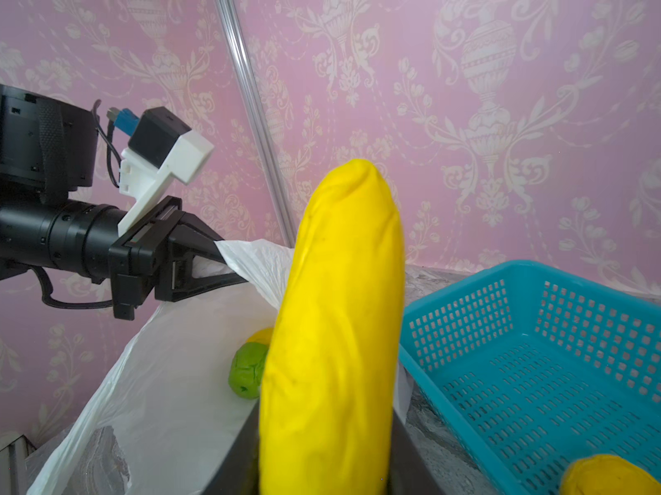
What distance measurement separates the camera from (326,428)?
0.064m

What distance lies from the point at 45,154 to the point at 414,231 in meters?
0.647

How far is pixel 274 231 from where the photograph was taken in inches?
36.75

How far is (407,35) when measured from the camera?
1.729 feet

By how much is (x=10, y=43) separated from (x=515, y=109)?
869 millimetres

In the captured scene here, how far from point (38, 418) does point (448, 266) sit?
0.887 m

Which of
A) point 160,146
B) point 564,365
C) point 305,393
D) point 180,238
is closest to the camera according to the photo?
point 305,393

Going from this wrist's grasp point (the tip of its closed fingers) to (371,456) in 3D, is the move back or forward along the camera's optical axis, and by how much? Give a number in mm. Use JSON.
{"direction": "back", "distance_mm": 29}

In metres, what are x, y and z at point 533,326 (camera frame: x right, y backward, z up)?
(0.302, -0.430, -0.111)

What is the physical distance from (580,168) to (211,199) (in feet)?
2.577

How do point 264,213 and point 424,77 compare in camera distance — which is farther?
point 264,213

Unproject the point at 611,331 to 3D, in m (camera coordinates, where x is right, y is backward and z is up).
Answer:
(0.328, -0.339, -0.091)

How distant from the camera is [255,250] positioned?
0.234 metres

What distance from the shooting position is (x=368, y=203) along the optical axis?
0.270ft

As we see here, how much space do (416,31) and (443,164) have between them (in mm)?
238

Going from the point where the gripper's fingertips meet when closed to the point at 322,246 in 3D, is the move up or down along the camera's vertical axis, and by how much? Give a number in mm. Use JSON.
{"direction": "up", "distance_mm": 49}

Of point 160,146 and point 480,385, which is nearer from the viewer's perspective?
point 160,146

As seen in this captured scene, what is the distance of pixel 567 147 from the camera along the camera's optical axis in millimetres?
463

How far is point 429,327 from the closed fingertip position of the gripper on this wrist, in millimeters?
345

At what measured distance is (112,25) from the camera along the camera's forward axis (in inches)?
21.76

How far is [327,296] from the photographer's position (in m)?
0.074

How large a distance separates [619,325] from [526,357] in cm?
11.2

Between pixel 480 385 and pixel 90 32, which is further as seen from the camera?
pixel 90 32

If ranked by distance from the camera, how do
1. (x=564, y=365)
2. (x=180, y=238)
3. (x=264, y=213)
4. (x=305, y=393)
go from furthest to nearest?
1. (x=264, y=213)
2. (x=564, y=365)
3. (x=180, y=238)
4. (x=305, y=393)

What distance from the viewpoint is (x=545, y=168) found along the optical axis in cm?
49.1

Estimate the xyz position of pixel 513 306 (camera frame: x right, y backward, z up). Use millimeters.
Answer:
(280, -439, -85)

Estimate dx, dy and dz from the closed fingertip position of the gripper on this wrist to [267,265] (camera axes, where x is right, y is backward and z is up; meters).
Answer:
(-0.049, -0.139, 0.035)
